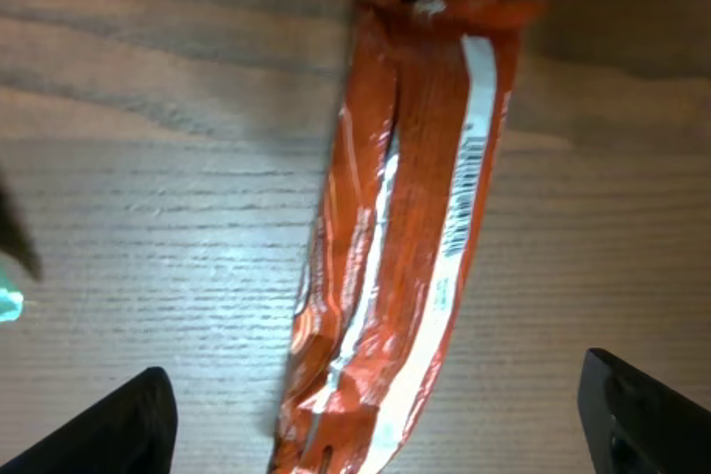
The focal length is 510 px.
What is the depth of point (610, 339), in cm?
17.2
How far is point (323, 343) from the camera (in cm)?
14.4
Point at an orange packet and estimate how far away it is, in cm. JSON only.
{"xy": [438, 39], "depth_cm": 10.6}
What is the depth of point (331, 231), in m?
0.130
